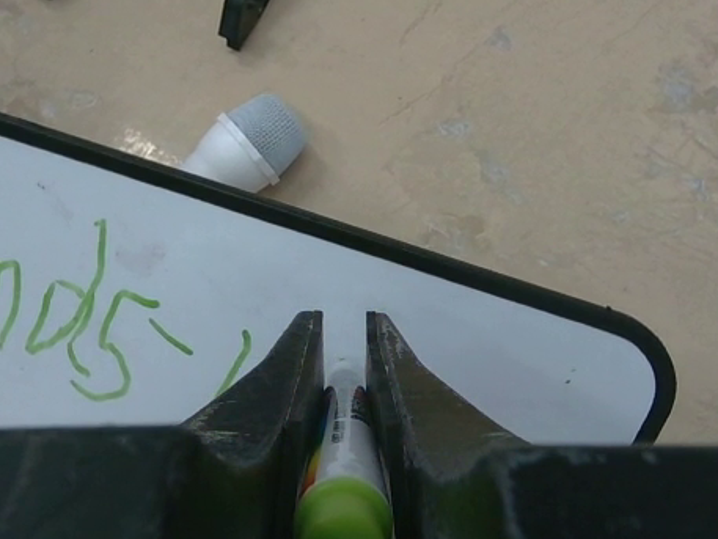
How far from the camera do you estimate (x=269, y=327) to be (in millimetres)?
198

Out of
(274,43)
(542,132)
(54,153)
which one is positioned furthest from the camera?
(274,43)

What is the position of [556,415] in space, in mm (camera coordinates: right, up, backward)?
(62, -46, -196)

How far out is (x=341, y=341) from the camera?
0.195 metres

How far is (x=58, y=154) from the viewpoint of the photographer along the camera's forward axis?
0.620 ft

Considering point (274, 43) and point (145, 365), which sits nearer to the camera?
point (145, 365)

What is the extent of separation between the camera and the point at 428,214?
361 mm

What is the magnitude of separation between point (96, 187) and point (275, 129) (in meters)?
0.162

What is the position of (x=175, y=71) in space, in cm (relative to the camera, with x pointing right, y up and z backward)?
(-12.1, 13.0, -40.0)

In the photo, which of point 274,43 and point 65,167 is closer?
point 65,167

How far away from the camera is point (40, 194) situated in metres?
0.191

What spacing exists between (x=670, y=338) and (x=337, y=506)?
30.7 centimetres

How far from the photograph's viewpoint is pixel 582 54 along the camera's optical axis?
381 mm

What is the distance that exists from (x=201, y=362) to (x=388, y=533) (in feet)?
0.451

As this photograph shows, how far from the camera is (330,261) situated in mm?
192

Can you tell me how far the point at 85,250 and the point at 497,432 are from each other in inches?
6.17

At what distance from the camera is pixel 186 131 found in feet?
1.273

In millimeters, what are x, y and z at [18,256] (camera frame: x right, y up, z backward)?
(-109, 4, -196)

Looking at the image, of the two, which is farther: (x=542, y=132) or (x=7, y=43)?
(x=7, y=43)

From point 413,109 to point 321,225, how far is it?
0.213 meters

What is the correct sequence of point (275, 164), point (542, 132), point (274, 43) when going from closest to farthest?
point (275, 164), point (542, 132), point (274, 43)

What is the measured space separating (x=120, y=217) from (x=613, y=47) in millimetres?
324

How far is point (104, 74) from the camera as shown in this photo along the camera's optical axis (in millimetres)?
404
